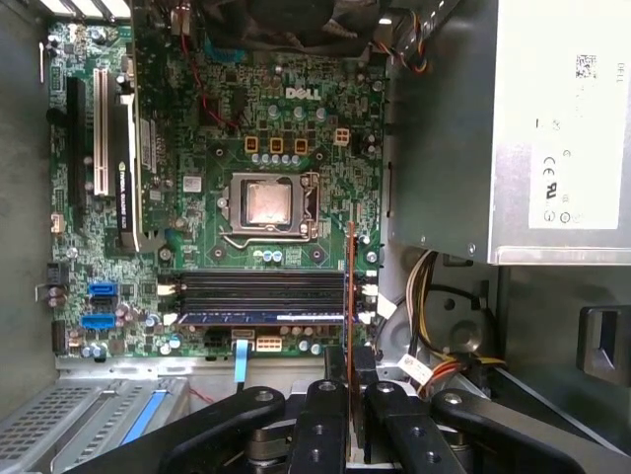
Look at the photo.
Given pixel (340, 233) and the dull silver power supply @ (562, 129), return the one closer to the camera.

dull silver power supply @ (562, 129)

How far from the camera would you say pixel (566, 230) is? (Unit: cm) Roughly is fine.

17

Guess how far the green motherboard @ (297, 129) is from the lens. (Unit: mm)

295

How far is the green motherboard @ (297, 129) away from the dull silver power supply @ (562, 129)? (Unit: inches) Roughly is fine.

7

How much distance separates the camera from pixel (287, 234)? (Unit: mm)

295

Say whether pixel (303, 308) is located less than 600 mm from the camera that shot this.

Yes

